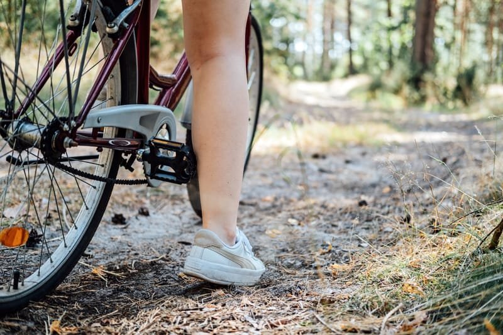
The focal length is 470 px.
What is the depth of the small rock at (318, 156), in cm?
415.6
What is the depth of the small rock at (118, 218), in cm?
206.8
